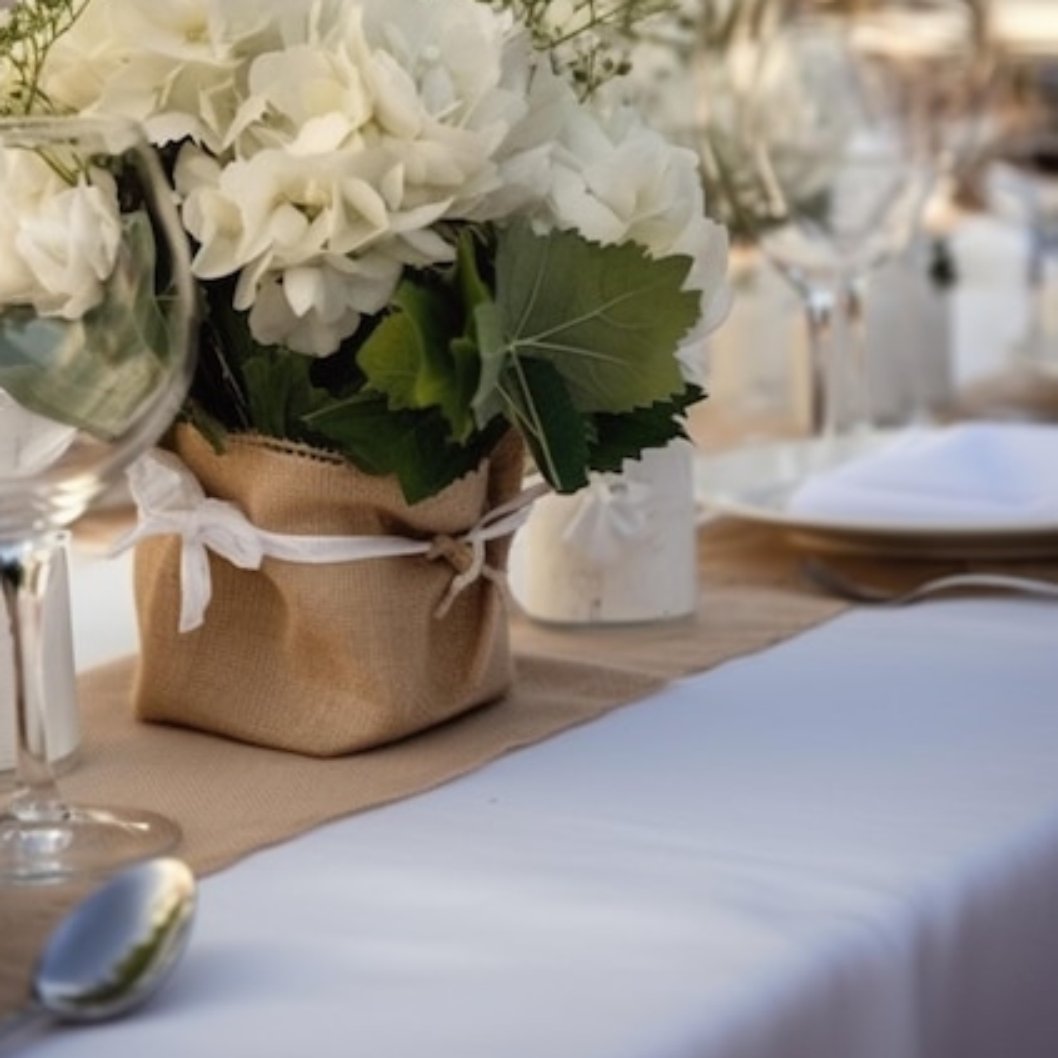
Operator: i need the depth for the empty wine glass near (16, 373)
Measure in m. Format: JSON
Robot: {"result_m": 1.247}
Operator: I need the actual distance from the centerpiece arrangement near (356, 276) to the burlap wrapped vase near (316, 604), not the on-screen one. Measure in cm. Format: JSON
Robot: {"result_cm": 10.8}
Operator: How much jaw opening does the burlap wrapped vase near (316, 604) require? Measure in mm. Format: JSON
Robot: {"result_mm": 115}
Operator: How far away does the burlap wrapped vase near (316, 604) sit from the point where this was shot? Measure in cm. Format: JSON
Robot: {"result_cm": 141.8}
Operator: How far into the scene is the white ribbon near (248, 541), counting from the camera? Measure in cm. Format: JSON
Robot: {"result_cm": 141.2}
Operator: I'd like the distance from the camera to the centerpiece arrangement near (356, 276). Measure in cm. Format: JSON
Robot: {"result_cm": 138.2}
